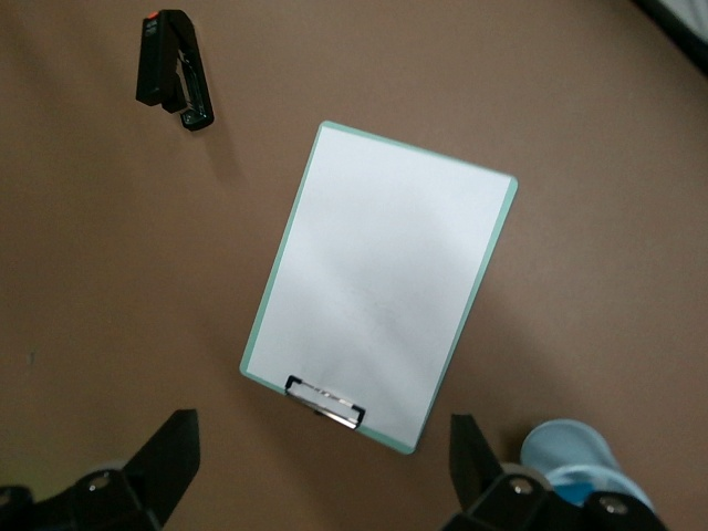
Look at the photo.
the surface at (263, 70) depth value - 0.499 m
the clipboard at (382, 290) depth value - 0.462 m
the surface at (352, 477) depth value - 0.475 m
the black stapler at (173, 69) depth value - 0.460 m
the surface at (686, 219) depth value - 0.388 m
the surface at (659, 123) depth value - 0.393 m
